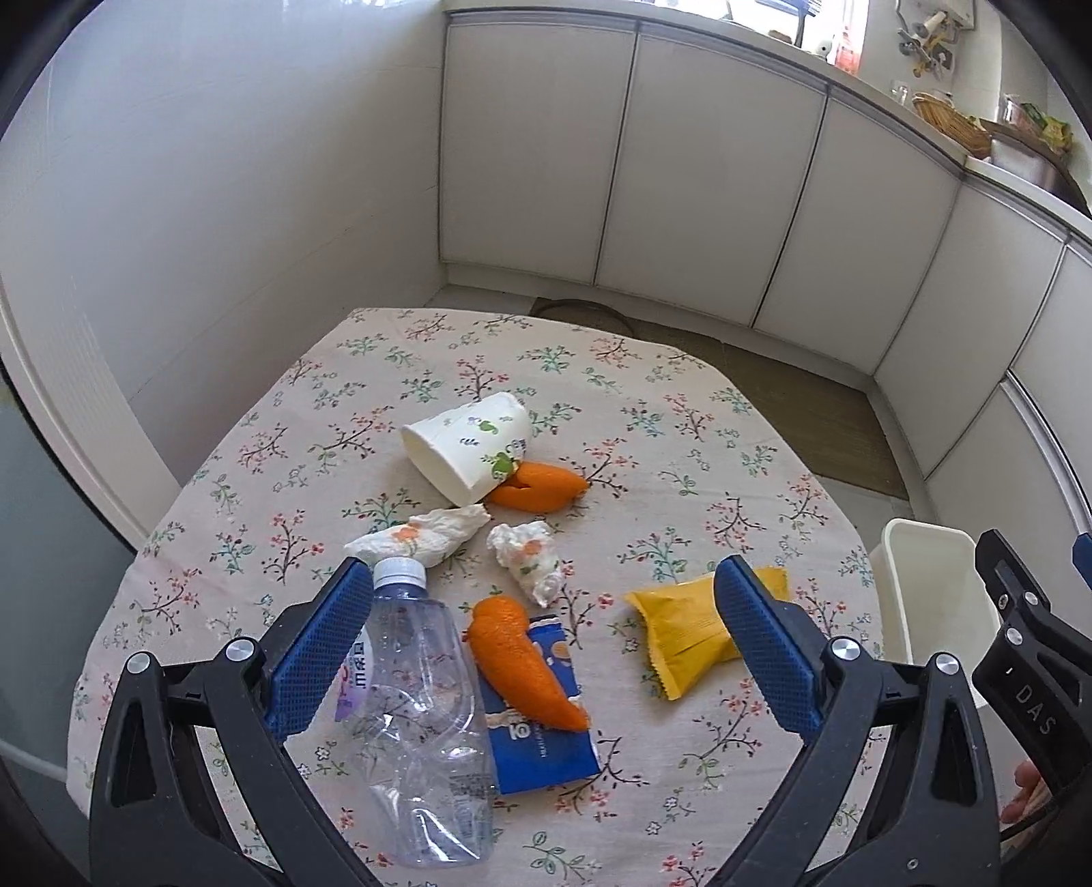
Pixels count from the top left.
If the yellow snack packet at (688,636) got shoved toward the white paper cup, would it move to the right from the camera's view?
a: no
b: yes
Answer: a: no
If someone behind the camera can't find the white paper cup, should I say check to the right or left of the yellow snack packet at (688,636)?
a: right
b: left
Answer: b: left
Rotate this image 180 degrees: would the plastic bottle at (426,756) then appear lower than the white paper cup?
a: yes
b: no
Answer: b: no
